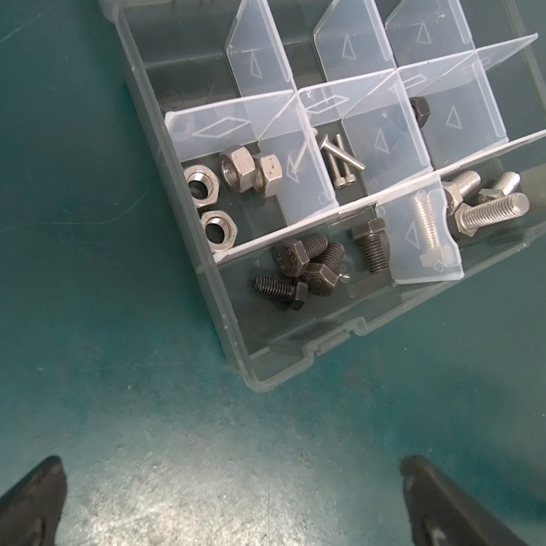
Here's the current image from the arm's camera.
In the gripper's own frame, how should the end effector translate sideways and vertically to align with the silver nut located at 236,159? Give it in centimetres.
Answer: It's 0.5 centimetres to the right and 5.9 centimetres up.
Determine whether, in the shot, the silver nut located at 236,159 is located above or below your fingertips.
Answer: In the shot, the silver nut located at 236,159 is above the fingertips.
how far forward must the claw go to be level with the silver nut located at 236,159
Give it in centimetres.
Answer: 15.0 centimetres or so.
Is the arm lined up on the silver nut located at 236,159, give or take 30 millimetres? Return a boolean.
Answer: false
